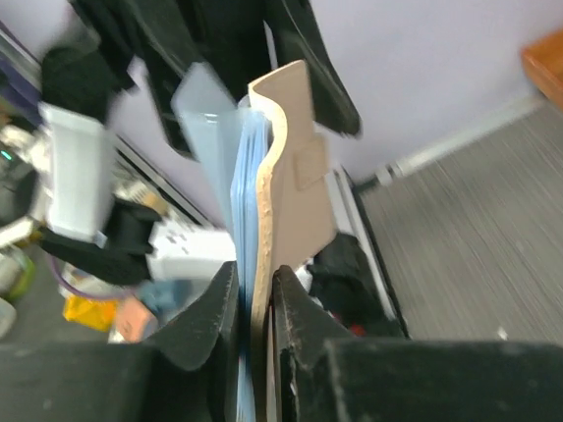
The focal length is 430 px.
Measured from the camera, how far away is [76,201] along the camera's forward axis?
0.429 m

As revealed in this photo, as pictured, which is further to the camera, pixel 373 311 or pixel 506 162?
pixel 506 162

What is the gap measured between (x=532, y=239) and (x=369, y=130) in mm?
338

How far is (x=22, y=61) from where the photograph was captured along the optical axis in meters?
0.600

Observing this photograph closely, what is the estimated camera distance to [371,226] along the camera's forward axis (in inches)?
27.69

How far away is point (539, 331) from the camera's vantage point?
0.473m

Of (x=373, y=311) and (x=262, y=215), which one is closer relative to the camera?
(x=262, y=215)

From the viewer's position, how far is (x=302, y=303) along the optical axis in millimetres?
103

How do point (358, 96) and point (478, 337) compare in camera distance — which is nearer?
point (478, 337)

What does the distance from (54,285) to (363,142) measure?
124.68 inches

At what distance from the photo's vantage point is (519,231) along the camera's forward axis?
558mm

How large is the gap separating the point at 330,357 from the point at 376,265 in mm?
621

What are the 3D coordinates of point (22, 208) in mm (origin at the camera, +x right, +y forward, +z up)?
(-357, 567, 4)

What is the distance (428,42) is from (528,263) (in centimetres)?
37.2

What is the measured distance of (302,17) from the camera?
9.32 inches

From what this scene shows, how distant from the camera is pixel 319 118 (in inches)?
9.72

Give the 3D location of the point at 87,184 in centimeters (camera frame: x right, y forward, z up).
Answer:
(-19.2, 41.4, 2.7)
